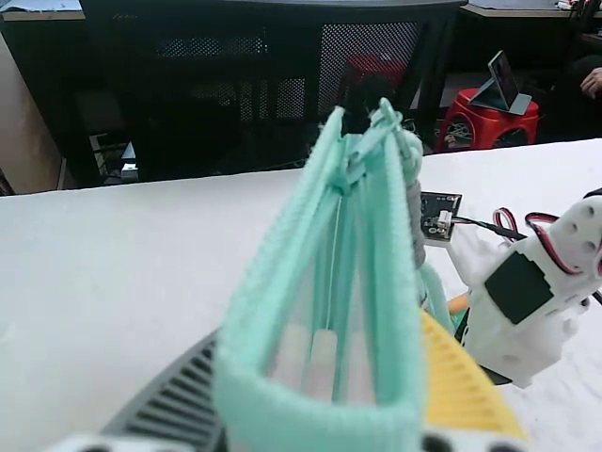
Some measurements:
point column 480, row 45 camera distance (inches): 72
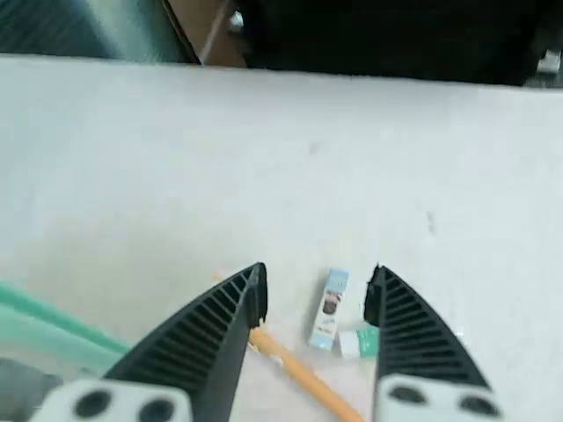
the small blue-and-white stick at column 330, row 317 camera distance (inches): 12
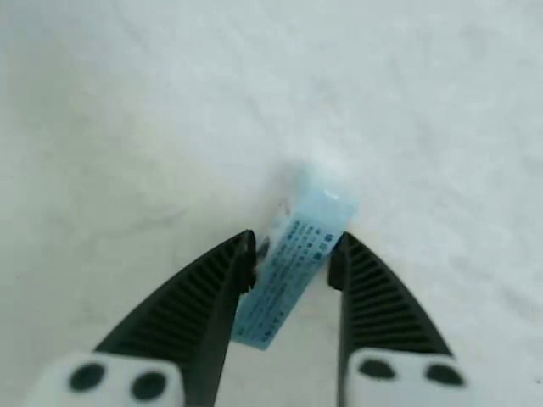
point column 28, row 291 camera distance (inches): 7
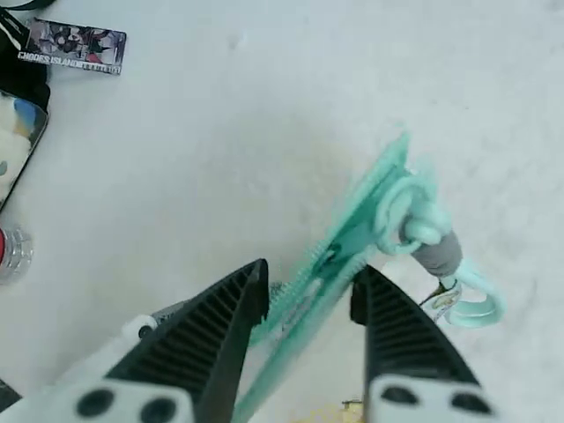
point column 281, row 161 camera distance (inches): 14
